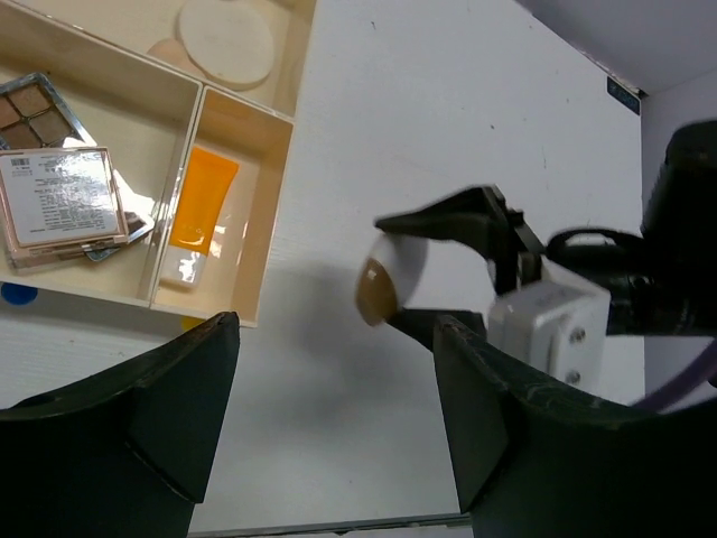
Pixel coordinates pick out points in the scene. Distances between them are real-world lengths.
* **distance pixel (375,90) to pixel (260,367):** 323 mm
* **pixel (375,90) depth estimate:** 490 mm
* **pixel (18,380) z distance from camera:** 303 mm
